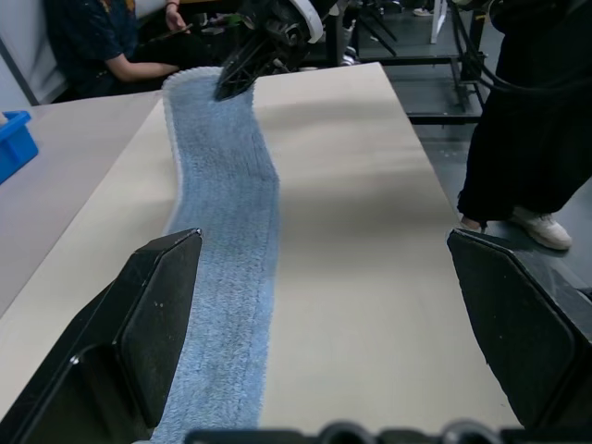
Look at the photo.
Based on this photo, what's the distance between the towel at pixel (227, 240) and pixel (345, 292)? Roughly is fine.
Approx. 0.12 m
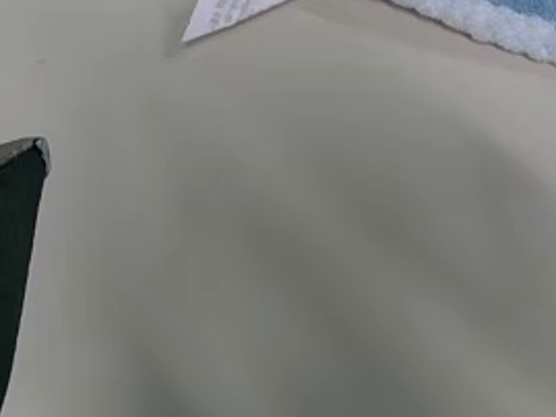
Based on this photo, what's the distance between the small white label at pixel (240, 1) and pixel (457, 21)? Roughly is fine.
Approx. 0.05 m
